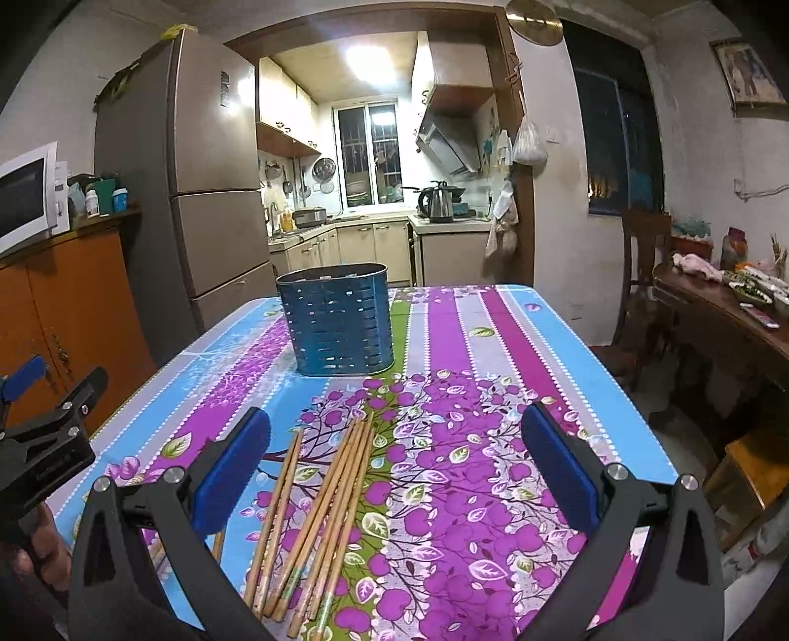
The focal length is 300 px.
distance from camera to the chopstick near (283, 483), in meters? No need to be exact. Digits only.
0.25

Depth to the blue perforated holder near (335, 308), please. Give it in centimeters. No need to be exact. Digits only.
38

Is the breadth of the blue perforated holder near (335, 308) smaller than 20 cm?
Yes.

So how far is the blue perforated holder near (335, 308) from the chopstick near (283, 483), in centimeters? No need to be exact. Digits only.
22

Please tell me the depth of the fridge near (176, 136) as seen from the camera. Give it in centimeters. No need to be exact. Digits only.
63

